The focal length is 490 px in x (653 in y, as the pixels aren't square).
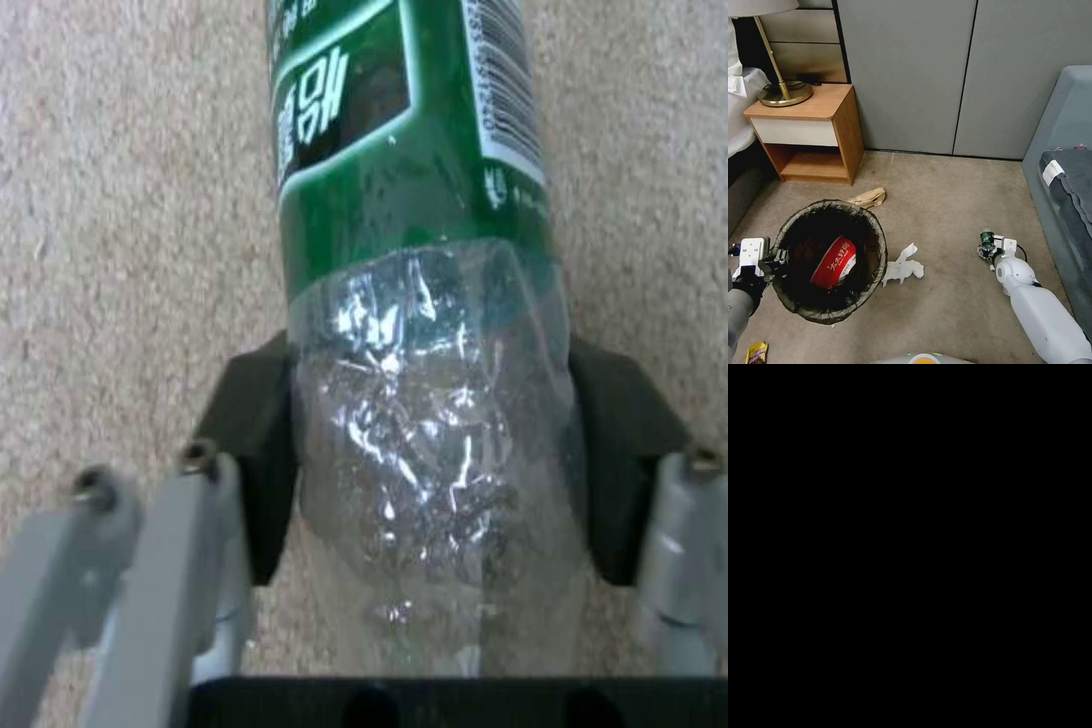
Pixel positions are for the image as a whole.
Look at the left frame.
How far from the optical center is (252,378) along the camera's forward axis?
10.1 cm

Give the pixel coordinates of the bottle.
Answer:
(406, 131)

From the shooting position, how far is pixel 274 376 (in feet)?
0.333

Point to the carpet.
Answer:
(51,201)

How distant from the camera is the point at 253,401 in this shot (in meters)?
0.097

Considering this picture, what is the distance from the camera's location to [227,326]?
14.8 cm

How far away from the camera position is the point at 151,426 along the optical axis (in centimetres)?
14.5

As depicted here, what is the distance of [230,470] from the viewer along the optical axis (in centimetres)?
8.4
